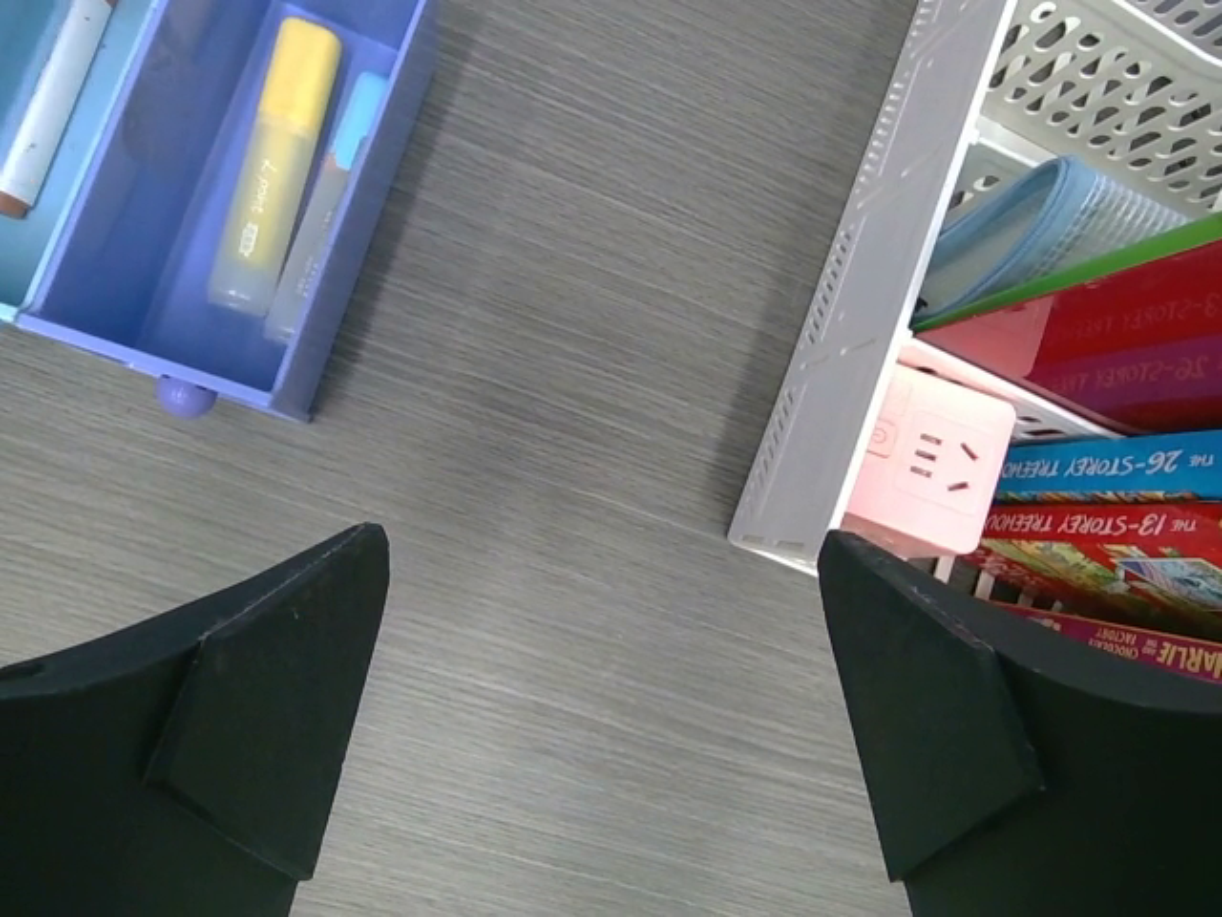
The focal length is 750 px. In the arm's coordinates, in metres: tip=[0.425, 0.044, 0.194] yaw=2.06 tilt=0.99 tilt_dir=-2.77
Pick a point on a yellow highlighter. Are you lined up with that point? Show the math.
Yellow highlighter: at (302, 65)
Going straight down, the gripper lands at: (530, 540)
Gap right in the picture ≈ -0.096 m
Gap up in the picture ≈ 0.184 m
Picture right, in the arm's axes = (cos(yaw), sin(yaw)) = (cos(2.06), sin(2.06)) = (-0.470, 0.883)
Picture up, in the arm's axes = (-sin(yaw), cos(yaw)) = (-0.883, -0.470)
Move = gap right × picture right + gap up × picture up = -0.096 × (-0.470, 0.883) + 0.184 × (-0.883, -0.470) = (-0.117, -0.171) m
New position = tip + move = (0.425, 0.044) + (-0.117, -0.171) = (0.308, -0.127) m
Length of the move = √((-0.117)² + (-0.171)²) = 0.207 m
Lined up (within 0.02 m)? 0.207 ≥ 0.02, so no
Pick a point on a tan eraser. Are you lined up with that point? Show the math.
Tan eraser: at (14, 209)
Going straight down, the gripper lands at: (530, 540)
Gap right in the picture ≈ -0.200 m
Gap up in the picture ≈ 0.123 m
Picture right, in the arm's axes = (cos(yaw), sin(yaw)) = (cos(2.06), sin(2.06)) = (-0.470, 0.883)
Picture up, in the arm's axes = (-sin(yaw), cos(yaw)) = (-0.883, -0.470)
Move = gap right × picture right + gap up × picture up = -0.200 × (-0.470, 0.883) + 0.123 × (-0.883, -0.470) = (-0.015, -0.234) m
New position = tip + move = (0.425, 0.044) + (-0.015, -0.234) = (0.410, -0.190) m
Length of the move = √((-0.015)² + (-0.234)²) = 0.234 m
Lined up (within 0.02 m)? 0.234 ≥ 0.02, so no
